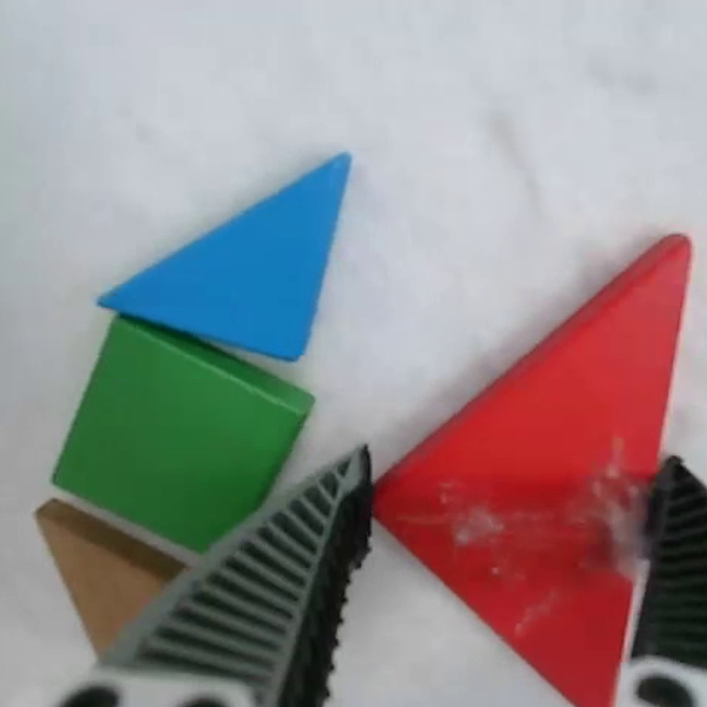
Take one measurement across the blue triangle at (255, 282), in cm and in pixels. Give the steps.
Actual size ≈ 2.3 cm
Opposite edges: (222, 226), (300, 357)
Size in the image = sqrt((300 - 222)^2 + (357 - 226)^2) = 152 px
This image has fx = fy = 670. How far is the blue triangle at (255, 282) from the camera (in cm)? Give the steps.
Depth = focal length * actual size / size in the image = 670 * 2.3 / 152 = 10.1 cm
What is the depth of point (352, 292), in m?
0.11
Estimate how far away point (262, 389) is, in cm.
10.7
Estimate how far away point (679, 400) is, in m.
0.12
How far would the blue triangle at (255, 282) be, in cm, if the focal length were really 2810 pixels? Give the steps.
Depth = focal length * actual size / size in the image = 2810 * 2.3 / 152 = 42.5 cm
